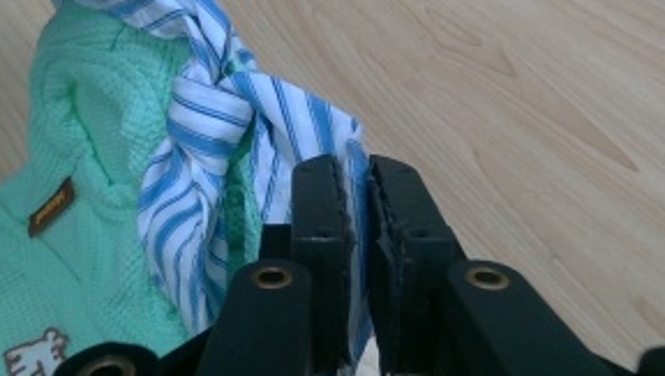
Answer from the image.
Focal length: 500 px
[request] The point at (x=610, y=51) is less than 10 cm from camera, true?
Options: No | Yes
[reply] No
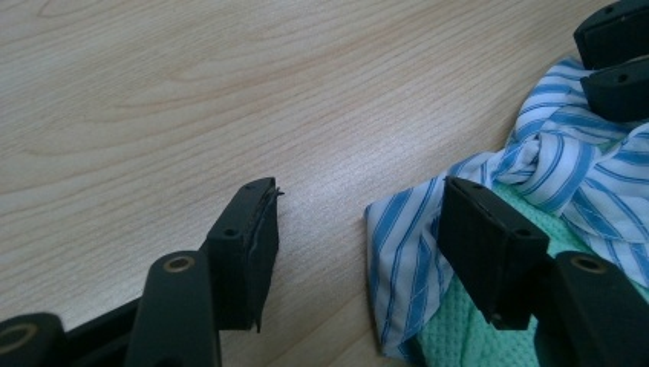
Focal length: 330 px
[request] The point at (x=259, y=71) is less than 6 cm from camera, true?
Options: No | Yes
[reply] No
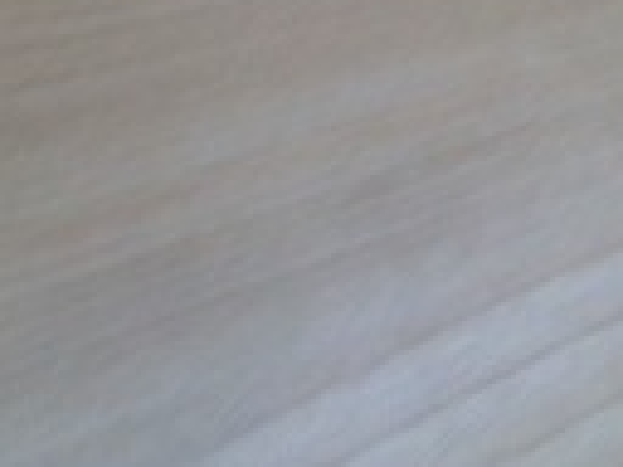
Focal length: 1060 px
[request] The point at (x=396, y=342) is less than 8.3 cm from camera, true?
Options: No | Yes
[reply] No
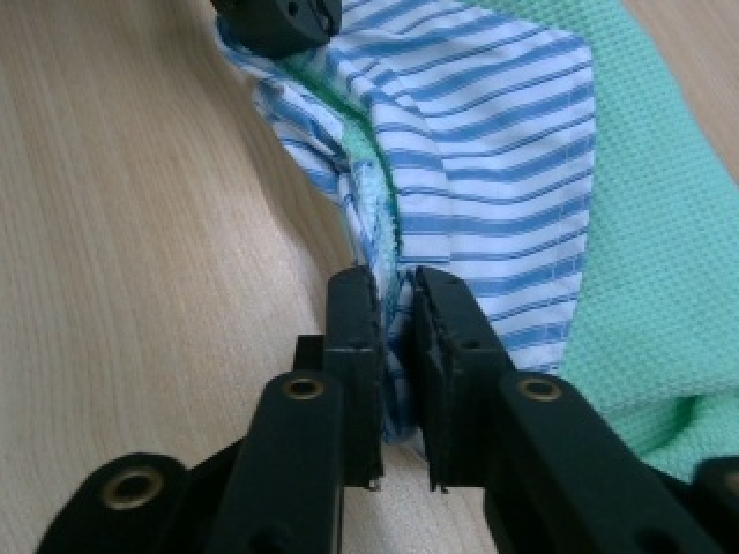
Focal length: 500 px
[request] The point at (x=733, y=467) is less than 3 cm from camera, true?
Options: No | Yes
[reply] No
